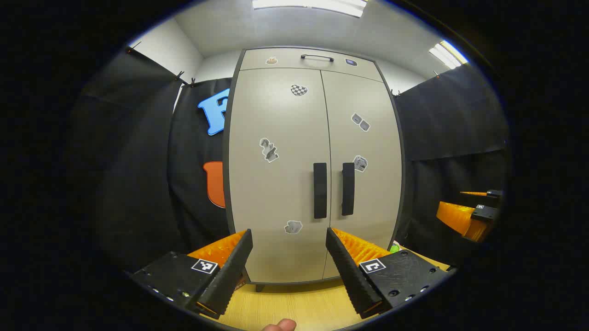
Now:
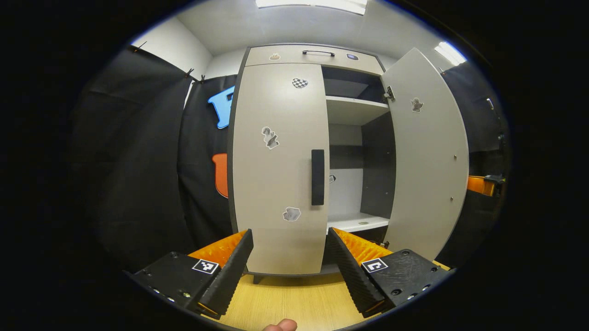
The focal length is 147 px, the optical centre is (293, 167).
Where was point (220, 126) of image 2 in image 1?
[210, 132]
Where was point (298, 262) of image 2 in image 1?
[301, 272]
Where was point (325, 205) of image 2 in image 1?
[327, 218]
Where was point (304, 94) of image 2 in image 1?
[304, 102]
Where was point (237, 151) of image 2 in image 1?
[232, 161]
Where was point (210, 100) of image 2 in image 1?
[200, 105]
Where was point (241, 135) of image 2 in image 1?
[238, 144]
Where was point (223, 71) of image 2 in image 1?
[215, 74]
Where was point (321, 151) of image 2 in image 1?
[323, 165]
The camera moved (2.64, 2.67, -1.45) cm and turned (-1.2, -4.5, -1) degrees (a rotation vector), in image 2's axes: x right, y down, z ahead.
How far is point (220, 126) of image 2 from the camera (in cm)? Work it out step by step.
In image 1: (210, 132)
Lens distortion: too large to triangulate
Depth by eye ~ 78.2 cm
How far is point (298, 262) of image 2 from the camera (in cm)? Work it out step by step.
In image 1: (301, 272)
Lens distortion: too large to triangulate
Depth by eye ~ 35.2 cm
